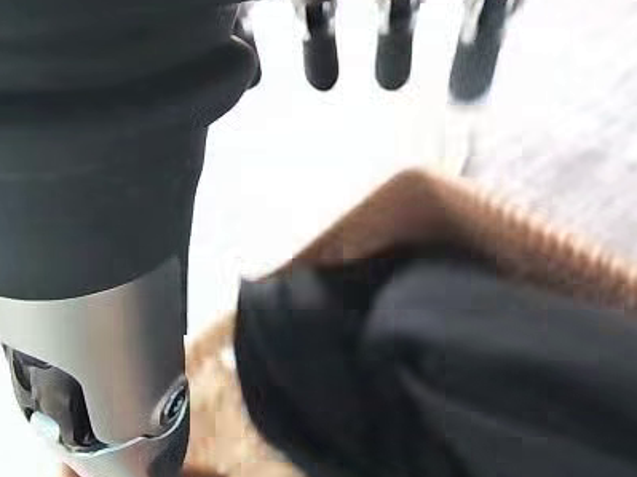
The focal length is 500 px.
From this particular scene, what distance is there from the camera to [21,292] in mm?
64

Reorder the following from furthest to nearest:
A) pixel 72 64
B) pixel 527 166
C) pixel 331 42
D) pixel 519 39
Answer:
pixel 519 39, pixel 527 166, pixel 331 42, pixel 72 64

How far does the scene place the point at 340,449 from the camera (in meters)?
0.261

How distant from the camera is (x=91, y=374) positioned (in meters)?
0.074

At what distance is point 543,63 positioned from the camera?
766mm

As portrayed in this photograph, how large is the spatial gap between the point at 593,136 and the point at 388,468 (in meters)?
0.554

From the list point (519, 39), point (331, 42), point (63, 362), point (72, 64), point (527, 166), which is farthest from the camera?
point (519, 39)

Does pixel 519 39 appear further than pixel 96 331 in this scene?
Yes

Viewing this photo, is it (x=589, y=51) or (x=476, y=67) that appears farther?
(x=589, y=51)

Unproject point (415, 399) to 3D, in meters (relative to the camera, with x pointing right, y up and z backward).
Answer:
(0.050, -0.081, -0.261)

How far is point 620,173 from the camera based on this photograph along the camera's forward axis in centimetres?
58.2

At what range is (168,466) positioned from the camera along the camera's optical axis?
0.310 ft

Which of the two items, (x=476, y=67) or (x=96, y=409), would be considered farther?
(x=476, y=67)

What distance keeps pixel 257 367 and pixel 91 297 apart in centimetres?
23.1

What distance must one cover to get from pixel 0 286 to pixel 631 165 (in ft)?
2.186

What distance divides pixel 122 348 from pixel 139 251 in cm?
1.6

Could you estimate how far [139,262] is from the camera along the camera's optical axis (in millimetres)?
68

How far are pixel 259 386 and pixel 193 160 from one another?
0.236 meters

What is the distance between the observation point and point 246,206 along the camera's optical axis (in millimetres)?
845

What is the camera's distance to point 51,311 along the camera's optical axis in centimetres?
6.6

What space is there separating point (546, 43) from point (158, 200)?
0.887 metres

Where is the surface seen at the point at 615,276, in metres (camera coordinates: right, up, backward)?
(0.174, -0.022, -0.295)

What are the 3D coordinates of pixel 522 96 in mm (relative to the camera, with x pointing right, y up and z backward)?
(309, 215, -738)
